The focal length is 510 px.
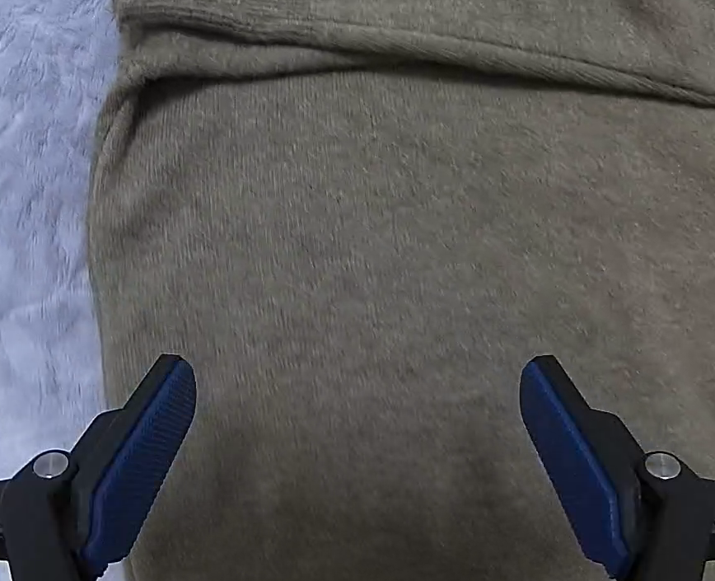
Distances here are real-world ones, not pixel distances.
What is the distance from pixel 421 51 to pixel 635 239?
4.32 inches

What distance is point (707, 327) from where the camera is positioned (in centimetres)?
17.1

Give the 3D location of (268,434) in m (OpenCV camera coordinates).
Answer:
(-0.030, 0.050, 0.170)

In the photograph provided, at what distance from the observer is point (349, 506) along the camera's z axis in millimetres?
165

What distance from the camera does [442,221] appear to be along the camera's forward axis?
17.3 cm

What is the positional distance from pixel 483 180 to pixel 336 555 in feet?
0.470

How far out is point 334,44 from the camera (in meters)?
0.172

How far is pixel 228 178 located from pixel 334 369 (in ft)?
0.253

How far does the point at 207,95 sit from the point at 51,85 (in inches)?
2.94

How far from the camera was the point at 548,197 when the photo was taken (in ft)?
0.573

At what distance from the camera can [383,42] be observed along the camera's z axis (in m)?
0.173

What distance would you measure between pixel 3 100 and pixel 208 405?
0.160 m

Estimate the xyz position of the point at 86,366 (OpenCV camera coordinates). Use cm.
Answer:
(-10.3, 3.2, 17.3)

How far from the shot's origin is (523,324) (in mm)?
172

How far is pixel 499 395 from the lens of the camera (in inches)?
6.67

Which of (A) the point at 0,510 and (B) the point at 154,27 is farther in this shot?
(B) the point at 154,27

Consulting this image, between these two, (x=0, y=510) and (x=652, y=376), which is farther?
(x=652, y=376)

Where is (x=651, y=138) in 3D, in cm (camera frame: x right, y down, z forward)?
(12.1, -5.9, 17.6)

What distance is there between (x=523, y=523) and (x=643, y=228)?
12.0 cm

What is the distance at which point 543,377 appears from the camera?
0.106 metres
